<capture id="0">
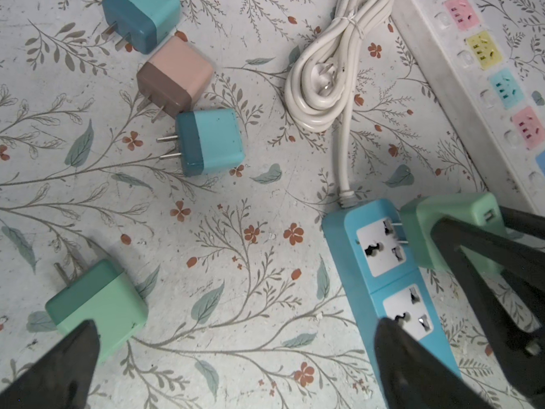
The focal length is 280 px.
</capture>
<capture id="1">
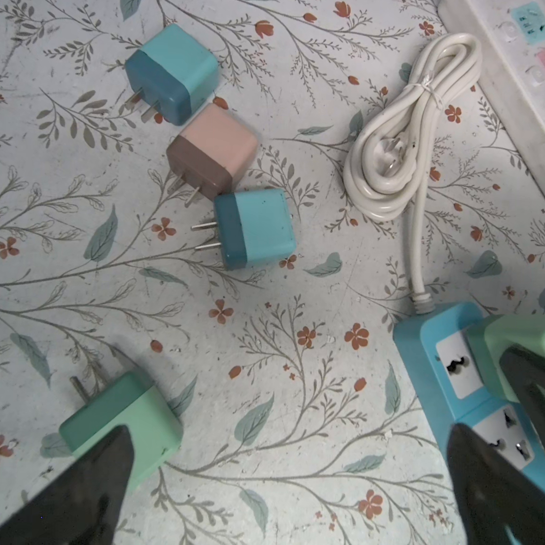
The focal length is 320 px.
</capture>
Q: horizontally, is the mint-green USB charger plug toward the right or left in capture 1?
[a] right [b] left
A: [b] left
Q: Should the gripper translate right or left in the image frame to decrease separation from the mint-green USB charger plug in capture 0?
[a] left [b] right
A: [b] right
